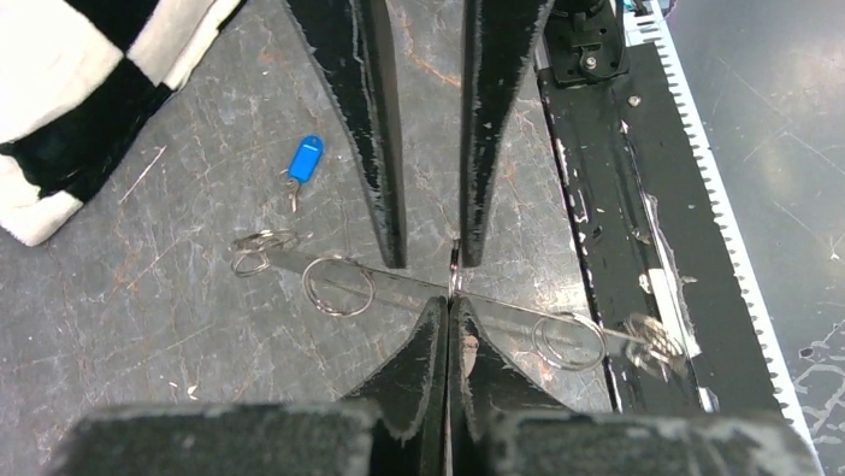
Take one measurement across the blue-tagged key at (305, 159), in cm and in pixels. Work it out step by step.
Actual size ≈ 6.0 cm
Endpoints: (290, 194), (316, 136)
Apparent size = √((316 − 290)² + (194 − 136)²) = 64 px
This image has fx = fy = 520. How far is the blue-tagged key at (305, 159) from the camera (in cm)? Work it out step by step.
Depth = focal length × actual size ÷ apparent size = 520 × 6.0 ÷ 64 = 48.8 cm
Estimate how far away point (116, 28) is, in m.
0.44
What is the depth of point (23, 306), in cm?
46.5
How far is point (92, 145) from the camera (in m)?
0.47
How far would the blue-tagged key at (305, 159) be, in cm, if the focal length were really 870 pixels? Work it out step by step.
Depth = focal length × actual size ÷ apparent size = 870 × 6.0 ÷ 64 = 81.6 cm
